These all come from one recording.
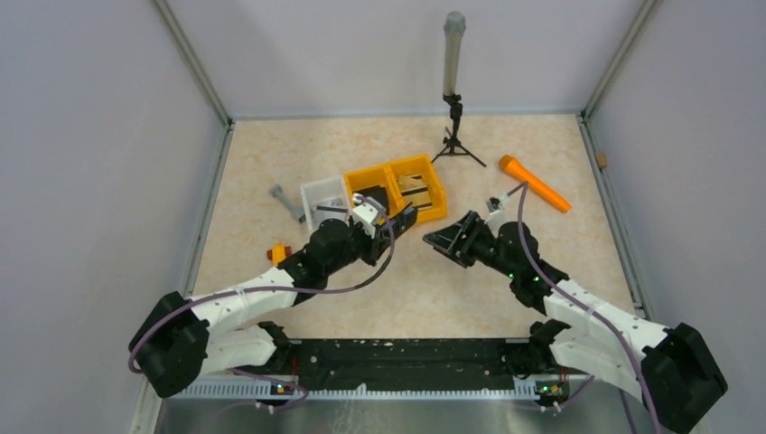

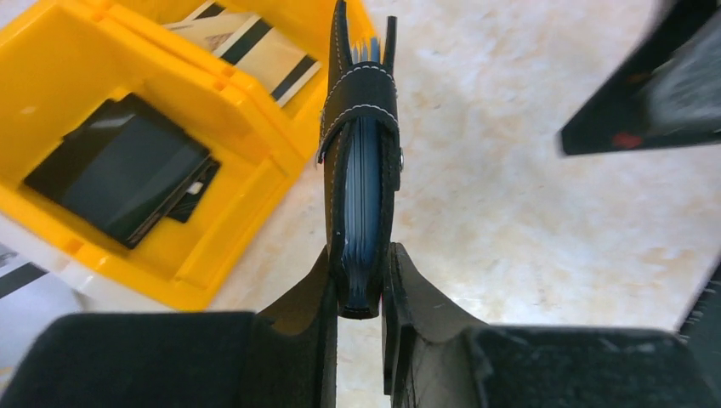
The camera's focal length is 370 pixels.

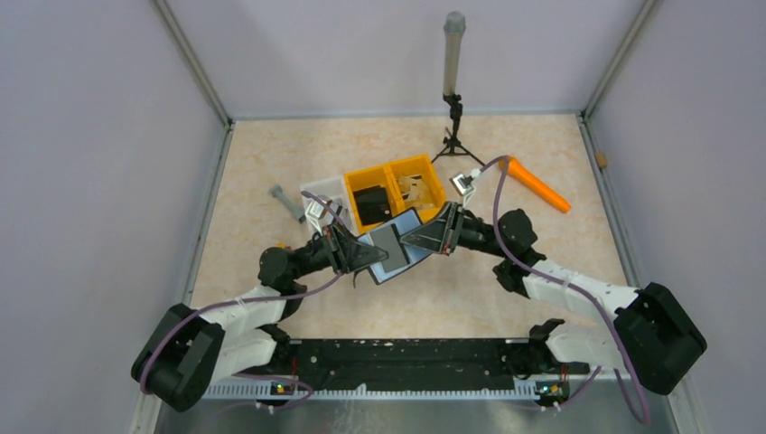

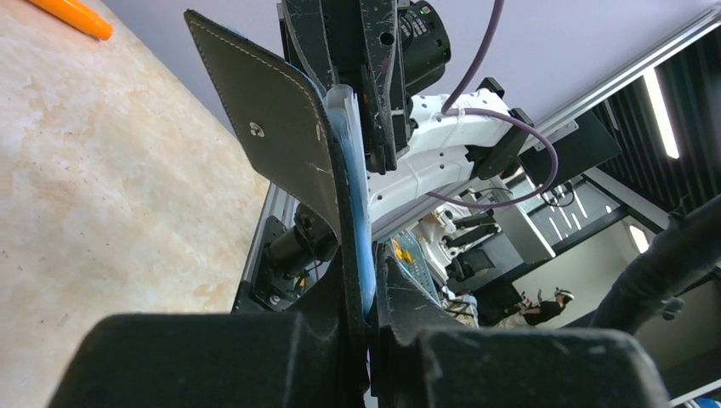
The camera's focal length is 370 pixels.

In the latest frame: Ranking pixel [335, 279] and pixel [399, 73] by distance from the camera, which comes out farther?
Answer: In terms of distance to the camera, between pixel [335, 279] and pixel [399, 73] the larger belongs to pixel [399, 73].
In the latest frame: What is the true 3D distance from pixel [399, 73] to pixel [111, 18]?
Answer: The Euclidean distance from pixel [399, 73] to pixel [111, 18] measures 600mm.
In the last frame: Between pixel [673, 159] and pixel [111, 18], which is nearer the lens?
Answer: The nearer to the camera, of pixel [111, 18] and pixel [673, 159], is pixel [111, 18].
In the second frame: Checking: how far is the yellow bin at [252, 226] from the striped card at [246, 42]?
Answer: The striped card at [246, 42] lies at a distance from the yellow bin at [252, 226] of about 163mm.
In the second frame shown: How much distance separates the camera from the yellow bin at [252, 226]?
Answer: The camera depth at the yellow bin at [252, 226] is 236mm.
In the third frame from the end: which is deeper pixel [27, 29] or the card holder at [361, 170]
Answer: Of pixel [27, 29] and the card holder at [361, 170], the more remote from the camera is pixel [27, 29].
